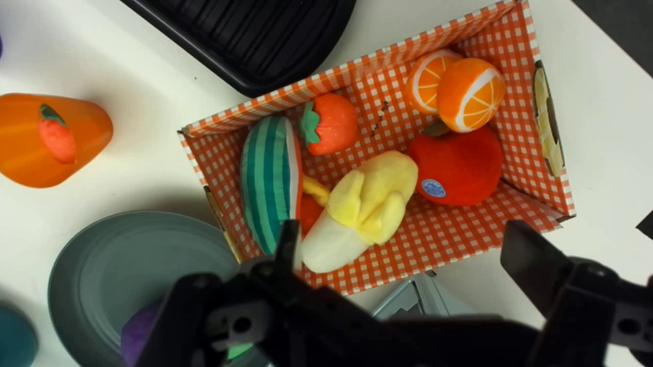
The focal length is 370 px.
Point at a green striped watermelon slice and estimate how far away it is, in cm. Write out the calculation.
Pixel: (268, 179)
Endpoints: (240, 185), (300, 185)
Apparent size = 300 − 240 = 60 px
Real size ≈ 4.9 cm
Depth = focal length × real size ÷ apparent size = 370 × 4.9 ÷ 60 = 30.2 cm
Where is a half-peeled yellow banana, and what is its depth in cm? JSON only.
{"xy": [385, 196], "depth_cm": 29.9}
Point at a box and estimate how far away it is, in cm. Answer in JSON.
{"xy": [516, 56], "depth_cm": 27.7}
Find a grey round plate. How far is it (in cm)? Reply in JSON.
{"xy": [111, 255], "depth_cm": 41.8}
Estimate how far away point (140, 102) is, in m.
0.372
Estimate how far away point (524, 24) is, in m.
0.257
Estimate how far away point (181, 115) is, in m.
0.376
